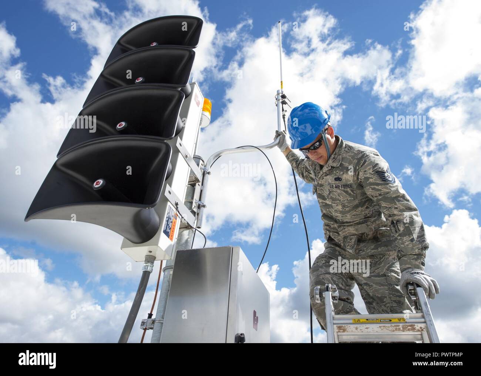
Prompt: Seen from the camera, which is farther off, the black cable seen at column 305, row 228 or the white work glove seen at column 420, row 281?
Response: black cable

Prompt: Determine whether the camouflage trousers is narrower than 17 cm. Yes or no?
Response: No.

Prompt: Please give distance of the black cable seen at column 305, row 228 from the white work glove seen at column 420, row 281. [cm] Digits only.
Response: 95

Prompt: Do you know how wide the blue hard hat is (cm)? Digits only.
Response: 19

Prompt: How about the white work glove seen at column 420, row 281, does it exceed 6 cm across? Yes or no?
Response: Yes.

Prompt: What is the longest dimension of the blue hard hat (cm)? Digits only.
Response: 27

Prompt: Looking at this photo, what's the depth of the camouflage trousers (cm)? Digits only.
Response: 228

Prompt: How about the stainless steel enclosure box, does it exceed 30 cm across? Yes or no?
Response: Yes.

